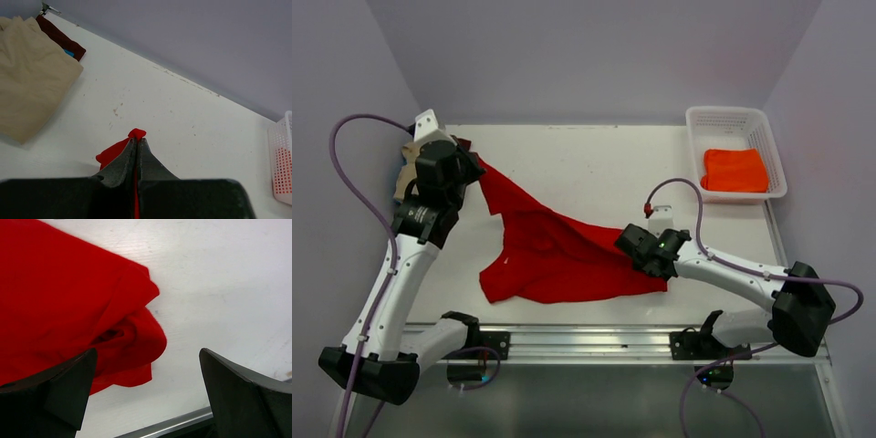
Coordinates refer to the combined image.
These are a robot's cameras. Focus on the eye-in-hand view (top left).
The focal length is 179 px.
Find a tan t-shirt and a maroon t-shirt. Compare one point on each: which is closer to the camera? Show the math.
Tan t-shirt: pixel (32, 77), depth ≈ 37.7 cm
Maroon t-shirt: pixel (61, 40), depth ≈ 49.5 cm
Compare the depths: 37.7 < 49.5
Closer to the camera: tan t-shirt
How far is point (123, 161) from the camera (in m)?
0.094
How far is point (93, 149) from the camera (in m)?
0.443
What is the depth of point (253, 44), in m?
0.511
